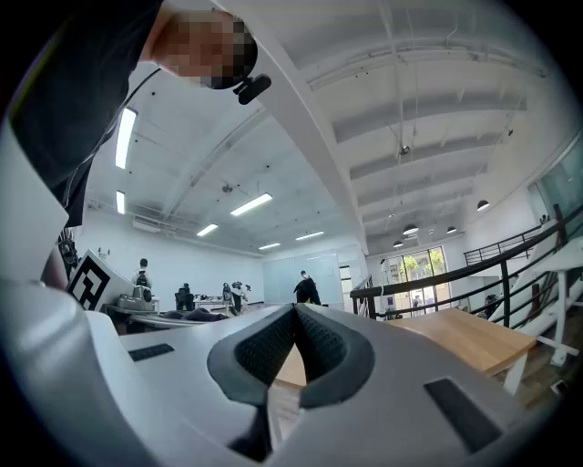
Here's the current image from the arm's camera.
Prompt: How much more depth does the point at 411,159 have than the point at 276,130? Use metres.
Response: Approximately 0.45 m.

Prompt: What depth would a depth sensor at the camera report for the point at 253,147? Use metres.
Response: Approximately 2.45 m.

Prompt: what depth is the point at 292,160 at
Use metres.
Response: Approximately 2.91 m.

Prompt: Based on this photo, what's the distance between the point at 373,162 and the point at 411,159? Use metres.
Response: Approximately 1.07 m.

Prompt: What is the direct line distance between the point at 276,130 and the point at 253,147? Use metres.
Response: Approximately 0.58 m.

